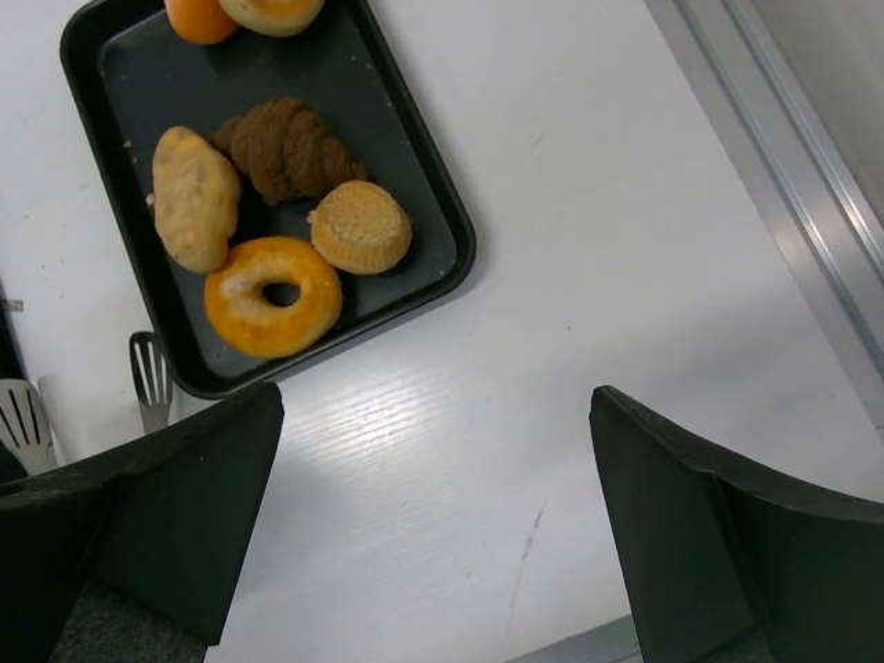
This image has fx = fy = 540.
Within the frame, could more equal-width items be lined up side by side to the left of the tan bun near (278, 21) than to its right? no
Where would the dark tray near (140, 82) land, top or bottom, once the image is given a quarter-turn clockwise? top
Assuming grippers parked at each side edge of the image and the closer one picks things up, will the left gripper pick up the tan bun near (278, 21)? yes
